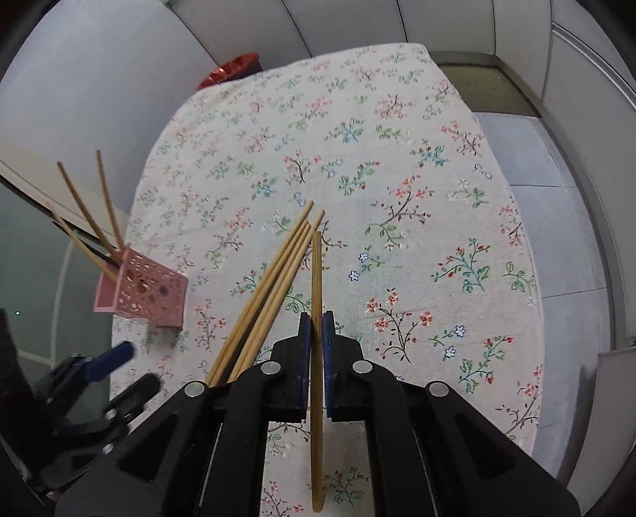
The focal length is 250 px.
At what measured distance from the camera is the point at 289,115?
1.089ft

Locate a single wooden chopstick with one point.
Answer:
[317, 278]

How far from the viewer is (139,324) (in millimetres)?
299

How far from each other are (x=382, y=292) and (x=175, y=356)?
0.837 ft

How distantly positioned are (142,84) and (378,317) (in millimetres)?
896

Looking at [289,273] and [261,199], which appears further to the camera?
[261,199]

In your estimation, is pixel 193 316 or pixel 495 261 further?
pixel 193 316

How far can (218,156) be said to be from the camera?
360 millimetres

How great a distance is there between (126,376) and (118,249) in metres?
0.23

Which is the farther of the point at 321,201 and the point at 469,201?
the point at 321,201

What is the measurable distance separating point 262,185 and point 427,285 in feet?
0.74

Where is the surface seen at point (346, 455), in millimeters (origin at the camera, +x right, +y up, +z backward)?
(23, -160, -152)

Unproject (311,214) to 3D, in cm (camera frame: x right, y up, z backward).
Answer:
(-0.7, 4.7, -25.1)

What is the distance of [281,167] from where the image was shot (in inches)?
11.59

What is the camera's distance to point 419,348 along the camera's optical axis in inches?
6.60

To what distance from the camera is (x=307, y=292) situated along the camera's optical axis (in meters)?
0.22

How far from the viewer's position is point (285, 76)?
1.276 feet

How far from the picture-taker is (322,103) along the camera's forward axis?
0.32 m
